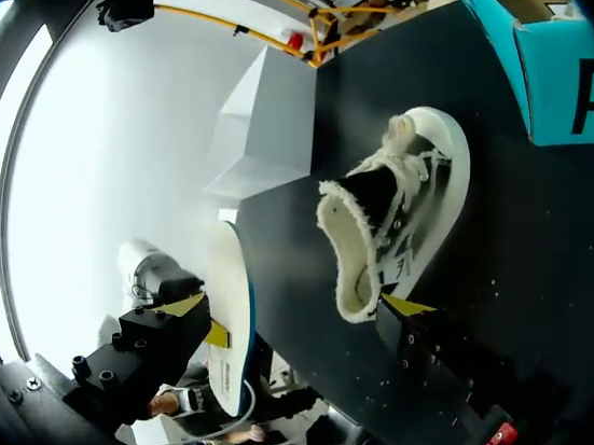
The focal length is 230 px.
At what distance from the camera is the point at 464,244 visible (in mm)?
189

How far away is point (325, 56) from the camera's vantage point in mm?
1625

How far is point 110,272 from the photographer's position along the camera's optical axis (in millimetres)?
1116

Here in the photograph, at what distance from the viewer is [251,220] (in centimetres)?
65.7

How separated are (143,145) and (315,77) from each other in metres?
1.329

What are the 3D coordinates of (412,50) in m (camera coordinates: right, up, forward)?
(0.184, 0.272, 0.249)

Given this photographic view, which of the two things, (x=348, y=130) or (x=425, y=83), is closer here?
(x=425, y=83)

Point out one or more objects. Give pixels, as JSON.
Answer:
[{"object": "shoebox", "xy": [585, 60]}]

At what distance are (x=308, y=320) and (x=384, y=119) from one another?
357 mm

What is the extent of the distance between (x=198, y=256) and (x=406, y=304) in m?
1.593

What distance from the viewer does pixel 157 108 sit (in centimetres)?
124.9

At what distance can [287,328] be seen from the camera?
43.4 cm

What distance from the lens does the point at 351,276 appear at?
0.847 ft

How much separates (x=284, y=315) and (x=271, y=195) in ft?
0.957

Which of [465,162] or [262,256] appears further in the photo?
[262,256]

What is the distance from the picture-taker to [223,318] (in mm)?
194

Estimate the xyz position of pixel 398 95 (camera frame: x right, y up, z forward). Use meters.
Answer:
(0.151, 0.188, 0.276)

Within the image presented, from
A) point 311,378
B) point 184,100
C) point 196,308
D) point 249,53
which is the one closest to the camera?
point 196,308
